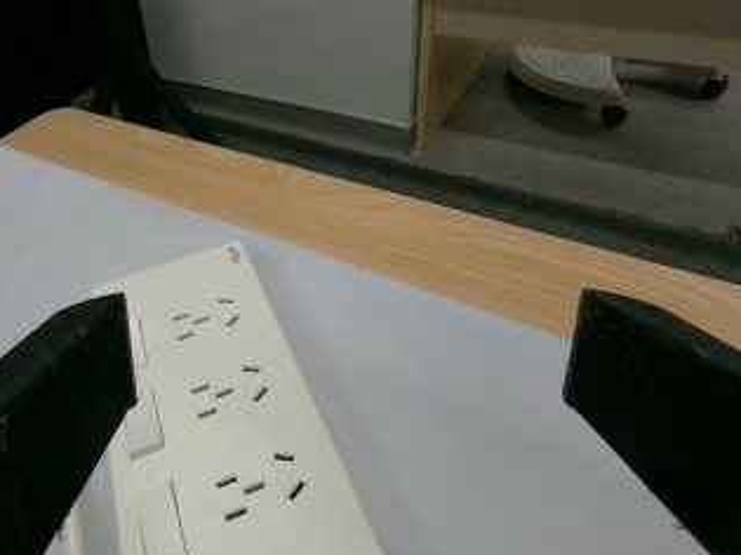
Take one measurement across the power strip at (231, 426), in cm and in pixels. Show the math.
Real size ≈ 8.3 cm
Endpoints: (110, 465), (312, 401)
Size in the image = √((312 − 110)² + (465 − 401)²) = 212 px
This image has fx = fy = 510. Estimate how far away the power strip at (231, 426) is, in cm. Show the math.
Distance from the camera = focal length × real size / size in the image = 510 × 8.3 / 212 = 20.0 cm
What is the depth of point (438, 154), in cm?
145.7
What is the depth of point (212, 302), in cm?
25.5
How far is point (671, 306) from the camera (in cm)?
28.2
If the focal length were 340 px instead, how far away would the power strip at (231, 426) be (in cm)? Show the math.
Distance from the camera = focal length × real size / size in the image = 340 × 8.3 / 212 = 13.3 cm
